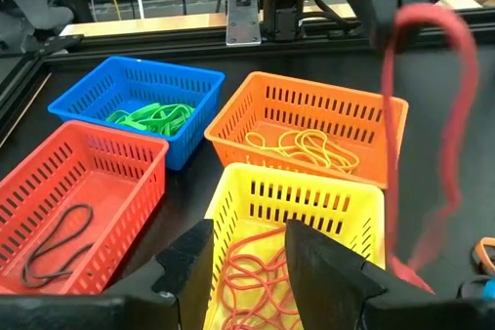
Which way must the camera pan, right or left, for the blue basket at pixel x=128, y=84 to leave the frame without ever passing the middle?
Right.
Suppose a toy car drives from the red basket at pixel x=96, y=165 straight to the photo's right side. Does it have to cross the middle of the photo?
Yes.
